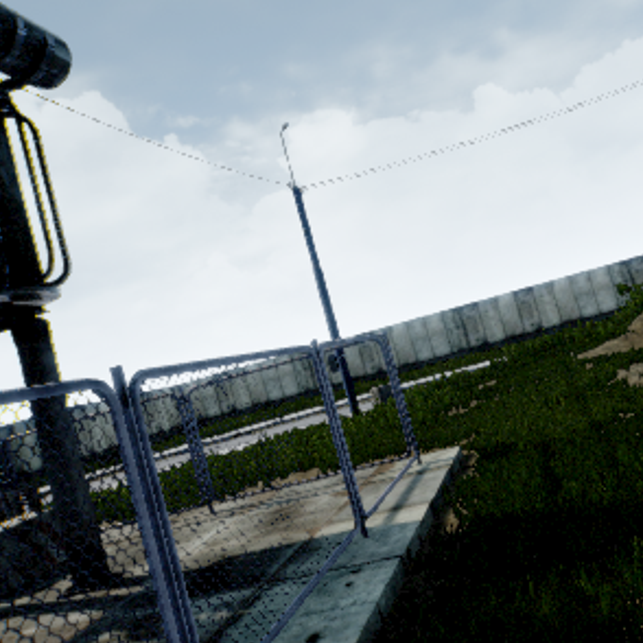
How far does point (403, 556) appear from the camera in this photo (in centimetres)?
663

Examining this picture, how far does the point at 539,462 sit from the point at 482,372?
10366 mm

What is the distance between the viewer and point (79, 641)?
6927 mm

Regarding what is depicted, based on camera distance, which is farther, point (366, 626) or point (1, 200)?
point (1, 200)

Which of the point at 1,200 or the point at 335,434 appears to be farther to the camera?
the point at 1,200

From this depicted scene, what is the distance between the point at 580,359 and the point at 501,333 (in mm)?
30181

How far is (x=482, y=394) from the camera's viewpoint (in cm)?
1623

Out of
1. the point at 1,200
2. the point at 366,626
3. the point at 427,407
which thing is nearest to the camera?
the point at 366,626

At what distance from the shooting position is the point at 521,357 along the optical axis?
56.6 feet

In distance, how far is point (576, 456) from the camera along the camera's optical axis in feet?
27.7

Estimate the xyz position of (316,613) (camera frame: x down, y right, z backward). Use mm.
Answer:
(2367, -14, -5725)

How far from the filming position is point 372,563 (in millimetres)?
6621

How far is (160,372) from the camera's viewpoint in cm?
460

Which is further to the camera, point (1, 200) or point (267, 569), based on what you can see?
point (1, 200)

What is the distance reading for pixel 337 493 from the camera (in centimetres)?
1071

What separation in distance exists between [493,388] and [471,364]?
19791 mm

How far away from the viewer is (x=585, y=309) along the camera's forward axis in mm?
43179

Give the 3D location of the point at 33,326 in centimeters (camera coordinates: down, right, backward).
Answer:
(7, -359, -926)

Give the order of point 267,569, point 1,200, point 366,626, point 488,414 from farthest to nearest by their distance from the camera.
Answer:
point 488,414 → point 1,200 → point 267,569 → point 366,626

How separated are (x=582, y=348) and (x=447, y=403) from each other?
361cm

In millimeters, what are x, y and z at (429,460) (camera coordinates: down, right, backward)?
(2259, 1805, -11252)

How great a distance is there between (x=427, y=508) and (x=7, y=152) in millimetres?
7121

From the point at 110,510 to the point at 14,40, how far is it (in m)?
10.0
